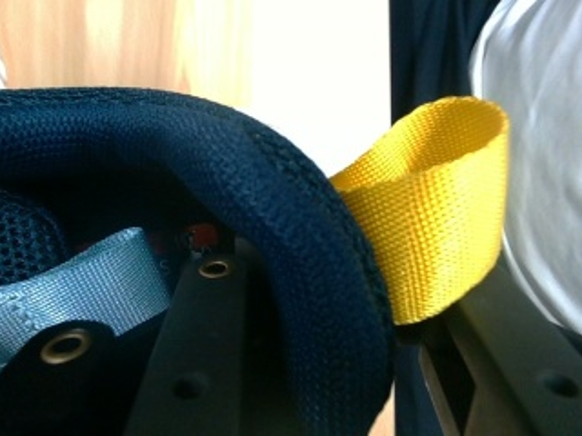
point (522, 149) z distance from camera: 24.1 cm
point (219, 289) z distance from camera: 7.3 cm
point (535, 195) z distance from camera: 24.0 cm
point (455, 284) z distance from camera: 7.0 cm
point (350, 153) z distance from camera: 23.3 cm
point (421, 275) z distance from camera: 7.0 cm
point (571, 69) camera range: 21.9 cm
